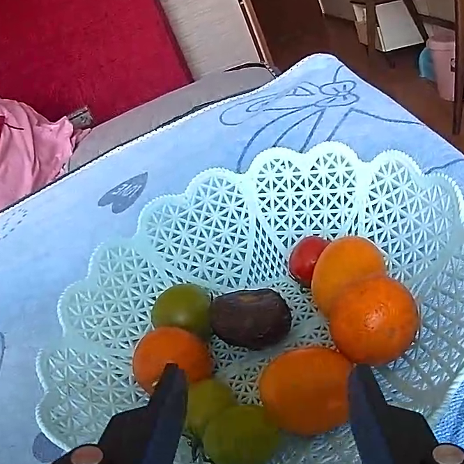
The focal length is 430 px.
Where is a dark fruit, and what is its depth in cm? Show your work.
Pixel: (251, 318)
Opposite edges: (211, 322), (291, 317)
Size in the image = sqrt((291 - 211)**2 + (322 - 317)**2) = 80 px
Real size ~ 4.0 cm
Distance = focal length * real size / size in the image = 430 * 4.0 / 80 = 21.5 cm
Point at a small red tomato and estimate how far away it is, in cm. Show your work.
Pixel: (301, 265)
Opposite edges: (296, 279), (315, 236)
Size in the image = sqrt((315 - 296)**2 + (279 - 236)**2) = 47 px
Real size ~ 2.6 cm
Distance = focal length * real size / size in the image = 430 * 2.6 / 47 = 23.8 cm
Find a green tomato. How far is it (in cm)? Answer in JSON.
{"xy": [239, 442], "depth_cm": 15.5}
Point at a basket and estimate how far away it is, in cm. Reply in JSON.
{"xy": [227, 234], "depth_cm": 27.3}
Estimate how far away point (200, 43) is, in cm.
301.2
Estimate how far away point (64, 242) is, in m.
0.404
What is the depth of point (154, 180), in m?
0.427
